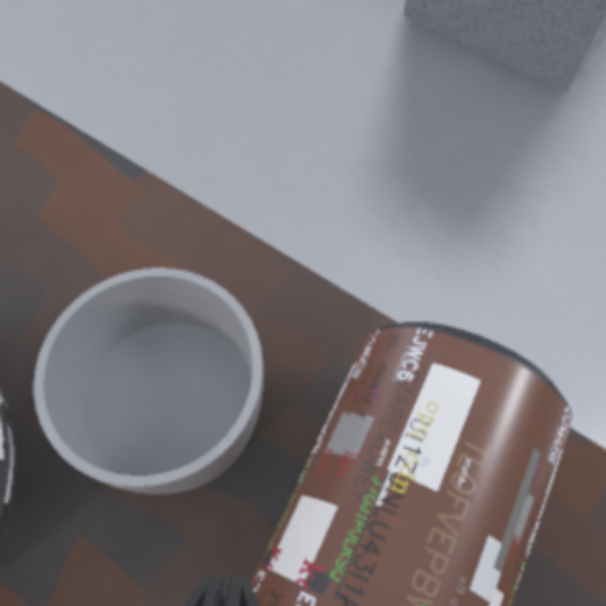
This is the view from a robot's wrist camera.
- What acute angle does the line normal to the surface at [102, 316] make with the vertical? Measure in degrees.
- 86°
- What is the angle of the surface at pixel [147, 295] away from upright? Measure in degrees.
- 4°
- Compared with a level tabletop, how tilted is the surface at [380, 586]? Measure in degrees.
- 5°
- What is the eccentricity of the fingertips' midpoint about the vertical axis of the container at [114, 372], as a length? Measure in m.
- 0.075 m
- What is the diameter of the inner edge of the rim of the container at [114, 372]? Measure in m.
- 0.065 m
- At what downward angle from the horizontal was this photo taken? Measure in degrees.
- 66°
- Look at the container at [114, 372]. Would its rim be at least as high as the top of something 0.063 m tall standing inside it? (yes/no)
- No
